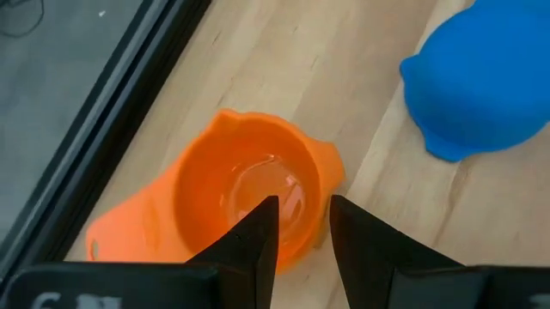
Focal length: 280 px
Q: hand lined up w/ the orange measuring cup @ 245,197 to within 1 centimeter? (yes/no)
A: No
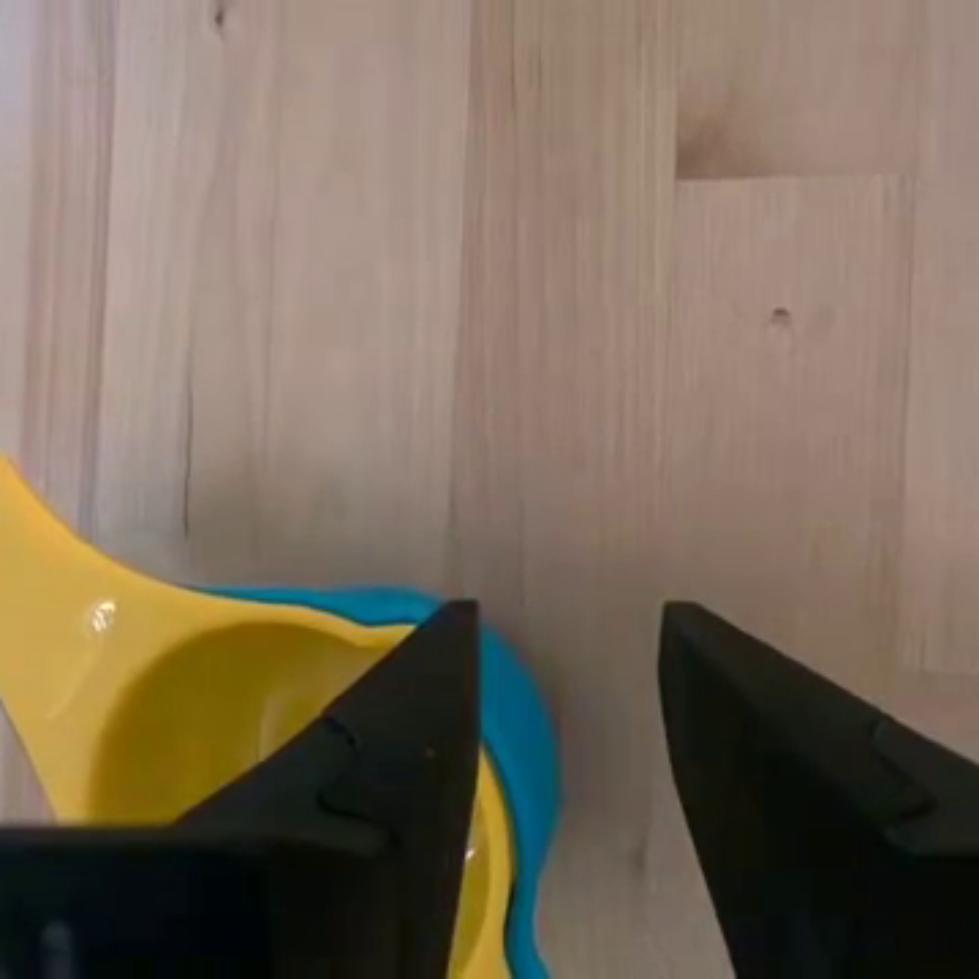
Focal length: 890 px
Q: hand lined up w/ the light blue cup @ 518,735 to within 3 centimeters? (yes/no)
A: No
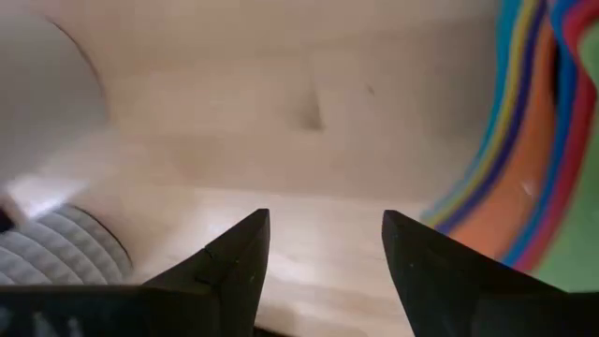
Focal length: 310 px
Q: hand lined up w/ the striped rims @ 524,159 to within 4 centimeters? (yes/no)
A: No
